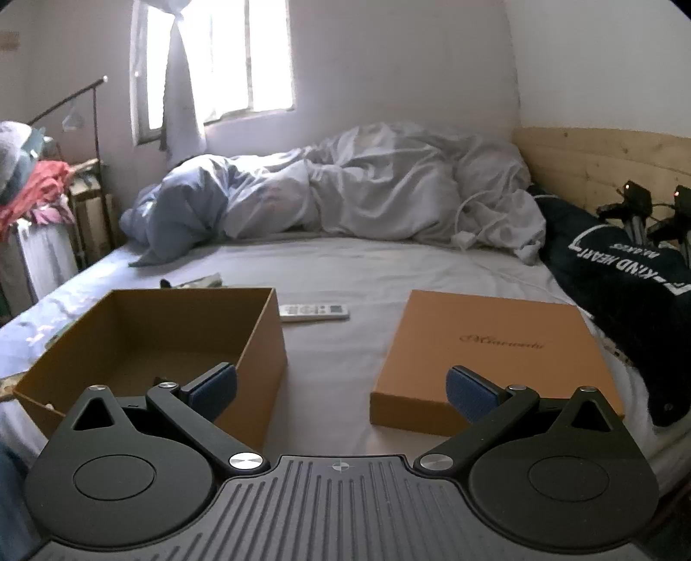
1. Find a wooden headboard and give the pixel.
x=604, y=160
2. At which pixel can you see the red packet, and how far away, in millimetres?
red packet not visible
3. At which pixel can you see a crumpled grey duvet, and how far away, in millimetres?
x=345, y=189, 1012 mm
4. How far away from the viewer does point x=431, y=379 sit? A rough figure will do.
335 mm
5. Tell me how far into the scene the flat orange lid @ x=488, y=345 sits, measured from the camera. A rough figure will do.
377 mm
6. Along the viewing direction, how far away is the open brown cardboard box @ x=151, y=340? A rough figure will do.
459 mm
